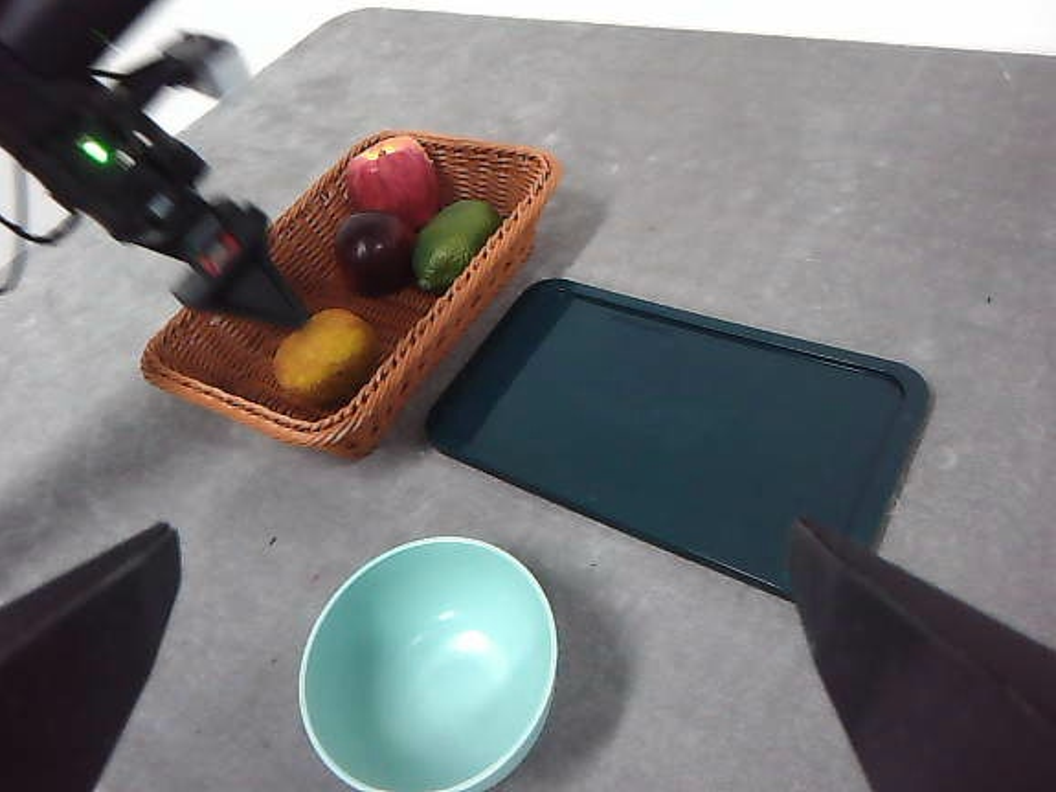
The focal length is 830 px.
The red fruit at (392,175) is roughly 0.070 m across.
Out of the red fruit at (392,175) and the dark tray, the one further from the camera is the red fruit.
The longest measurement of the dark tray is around 0.268 m.
